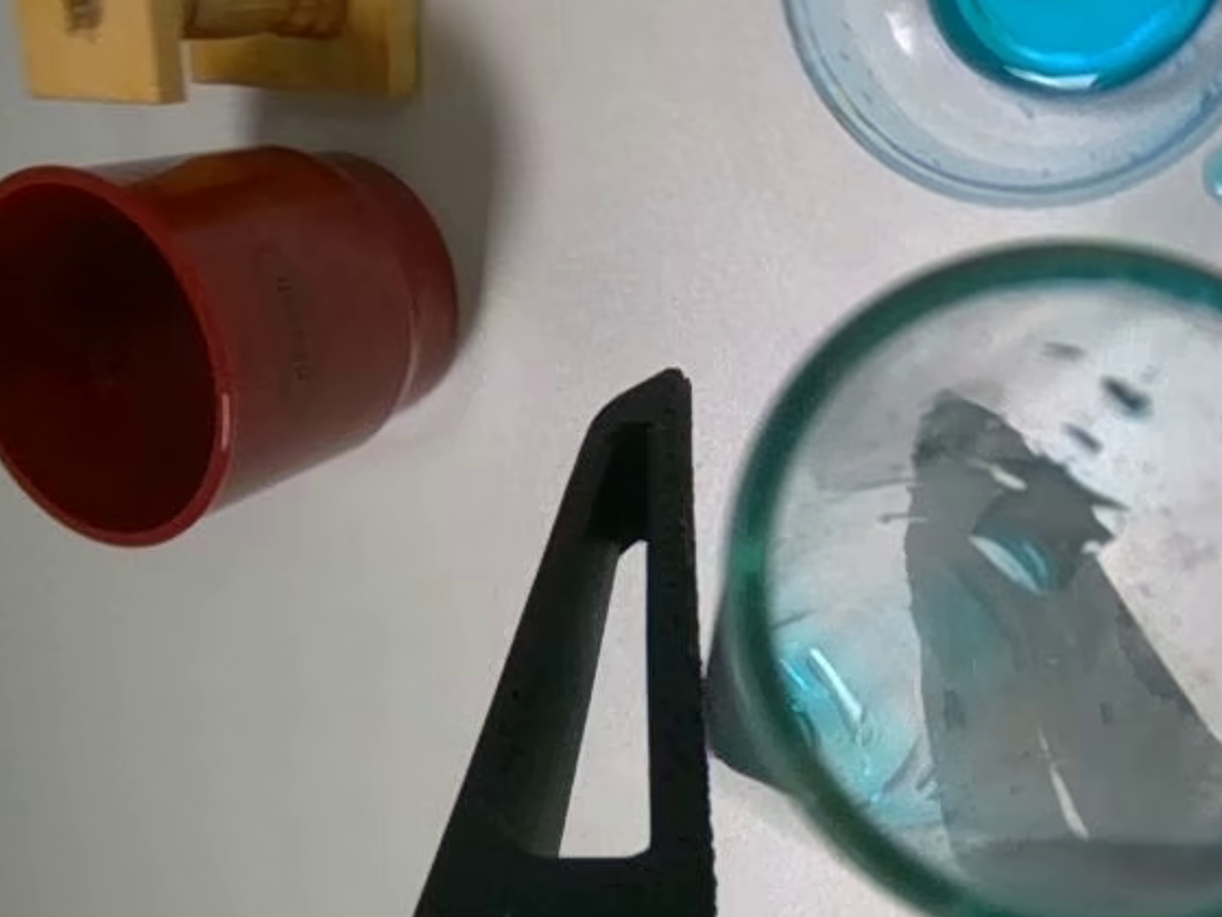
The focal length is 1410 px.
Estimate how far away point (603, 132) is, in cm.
32.4
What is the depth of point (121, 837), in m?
0.492
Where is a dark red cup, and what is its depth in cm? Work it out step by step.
Pixel: (197, 295)
Opposite edges: (191, 158), (220, 502)
Span in pixels = sqrt((220 - 191)^2 + (502 - 158)^2) = 345 px
Physical span: about 7.3 cm
Depth = focal length * physical span / span in pixels = 1410 * 7.3 / 345 = 29.8 cm
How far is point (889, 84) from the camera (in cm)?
28.9
